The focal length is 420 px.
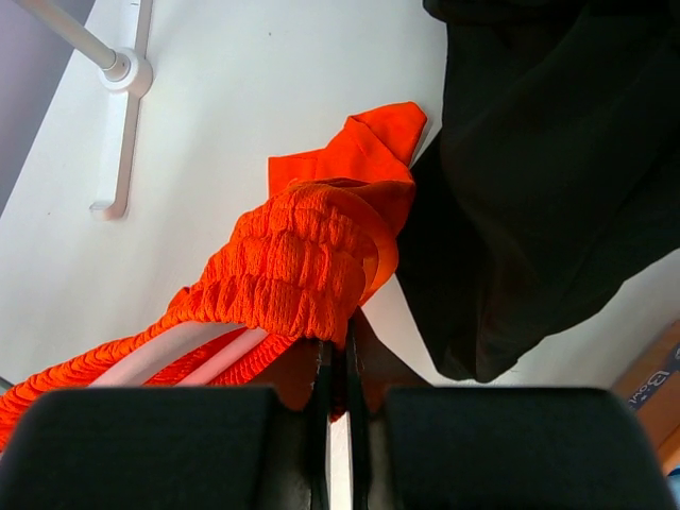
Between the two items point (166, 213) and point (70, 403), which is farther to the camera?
point (166, 213)

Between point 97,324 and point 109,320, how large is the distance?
1.8 centimetres

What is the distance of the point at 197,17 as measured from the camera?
1.697 feet

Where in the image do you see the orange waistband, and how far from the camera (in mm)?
[303,266], 124 mm

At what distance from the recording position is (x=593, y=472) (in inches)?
1.17

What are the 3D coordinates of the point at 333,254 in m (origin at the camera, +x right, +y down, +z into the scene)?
(-0.003, -0.002, 0.127)

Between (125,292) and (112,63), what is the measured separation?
0.270 metres

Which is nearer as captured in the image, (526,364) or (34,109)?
(526,364)

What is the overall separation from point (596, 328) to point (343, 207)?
348 millimetres

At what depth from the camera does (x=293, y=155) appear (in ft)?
1.533

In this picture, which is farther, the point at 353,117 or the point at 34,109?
the point at 34,109

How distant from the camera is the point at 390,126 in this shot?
0.440 m

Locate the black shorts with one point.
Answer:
(542, 160)

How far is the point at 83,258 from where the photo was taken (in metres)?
0.512

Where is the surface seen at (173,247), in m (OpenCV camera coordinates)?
(-0.201, -0.015, 0.488)

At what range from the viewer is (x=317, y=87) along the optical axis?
0.473 metres

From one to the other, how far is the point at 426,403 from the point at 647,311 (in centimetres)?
43.8

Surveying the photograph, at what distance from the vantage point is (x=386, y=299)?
0.431m

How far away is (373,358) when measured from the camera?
3.71 inches
